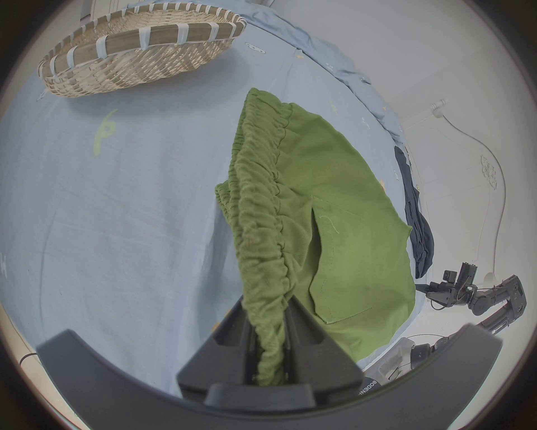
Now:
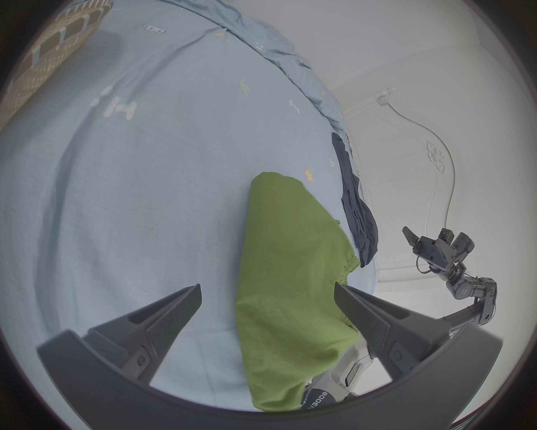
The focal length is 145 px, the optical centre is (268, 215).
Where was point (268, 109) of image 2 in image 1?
[351, 127]
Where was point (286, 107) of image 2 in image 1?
[361, 124]
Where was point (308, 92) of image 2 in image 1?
[372, 108]
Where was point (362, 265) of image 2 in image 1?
[416, 276]
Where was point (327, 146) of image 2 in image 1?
[391, 159]
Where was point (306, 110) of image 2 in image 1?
[373, 125]
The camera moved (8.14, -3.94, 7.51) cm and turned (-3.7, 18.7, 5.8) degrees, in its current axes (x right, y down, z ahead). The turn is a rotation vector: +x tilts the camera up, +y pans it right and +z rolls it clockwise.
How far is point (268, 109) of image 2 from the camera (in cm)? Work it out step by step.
In image 1: (351, 127)
Lens distortion: too large to triangulate
Depth ≈ 26.0 cm
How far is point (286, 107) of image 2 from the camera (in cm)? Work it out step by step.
In image 1: (361, 124)
Lens distortion: too large to triangulate
Depth ≈ 32.5 cm
